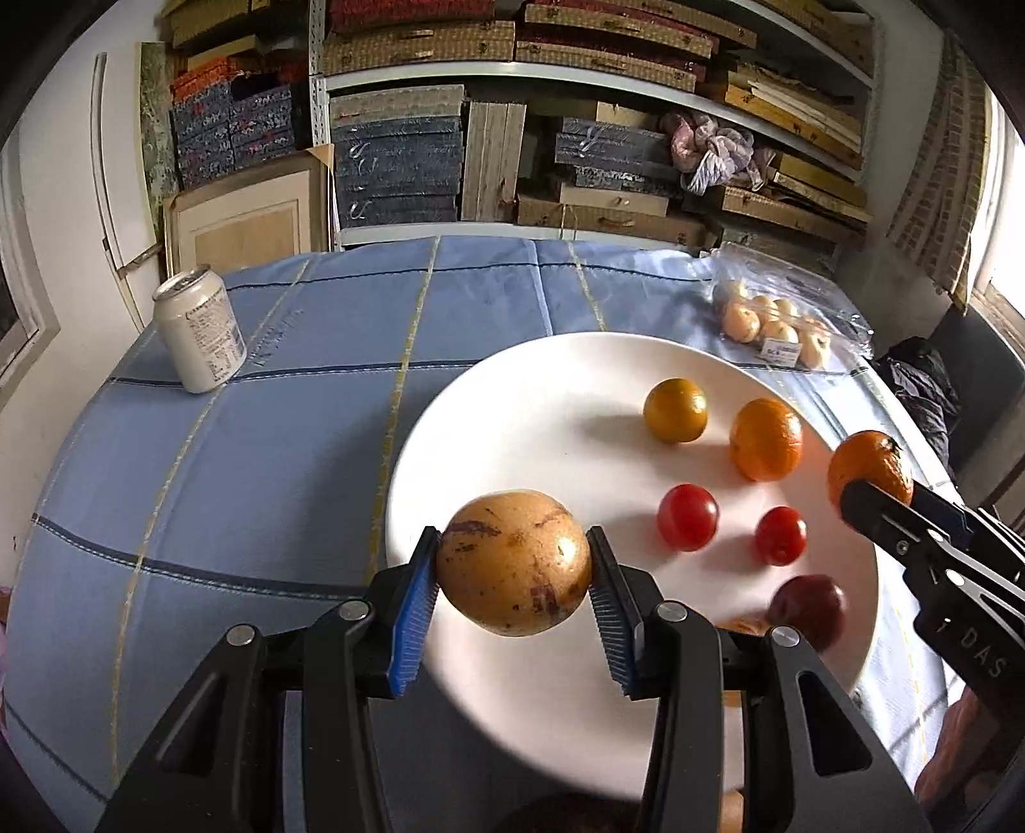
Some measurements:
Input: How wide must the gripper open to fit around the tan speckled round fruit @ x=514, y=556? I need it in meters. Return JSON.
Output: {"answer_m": 0.042}
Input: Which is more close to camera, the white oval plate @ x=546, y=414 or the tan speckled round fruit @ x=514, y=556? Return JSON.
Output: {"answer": "tan speckled round fruit"}
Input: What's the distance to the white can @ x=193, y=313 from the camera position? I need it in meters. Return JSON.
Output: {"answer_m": 0.198}
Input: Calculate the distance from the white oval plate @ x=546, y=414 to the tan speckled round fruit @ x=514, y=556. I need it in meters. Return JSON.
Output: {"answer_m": 0.139}
